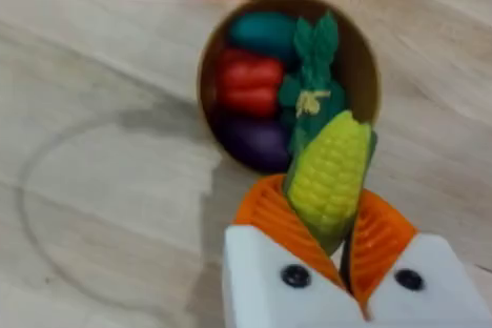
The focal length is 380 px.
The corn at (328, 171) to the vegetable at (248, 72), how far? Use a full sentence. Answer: From the corn at (328, 171) to the vegetable at (248, 72) it is 0.190m.
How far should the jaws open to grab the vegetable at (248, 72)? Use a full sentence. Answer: The estimated width of the vegetable at (248, 72) is 0.053m.
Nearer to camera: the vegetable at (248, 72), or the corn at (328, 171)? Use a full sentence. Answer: In the depth comparison of the vegetable at (248, 72) and the corn at (328, 171), the closer one is the corn.
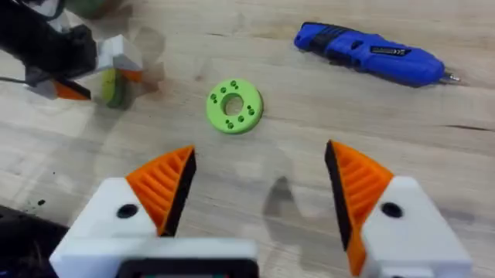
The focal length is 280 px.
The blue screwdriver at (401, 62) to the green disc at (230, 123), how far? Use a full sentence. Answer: From the blue screwdriver at (401, 62) to the green disc at (230, 123) it is 0.252m.
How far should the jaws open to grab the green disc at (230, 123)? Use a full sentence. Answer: The estimated width of the green disc at (230, 123) is 0.090m.
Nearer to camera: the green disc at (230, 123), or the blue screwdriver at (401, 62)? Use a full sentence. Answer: In the depth comparison of the green disc at (230, 123) and the blue screwdriver at (401, 62), the closer one is the blue screwdriver.
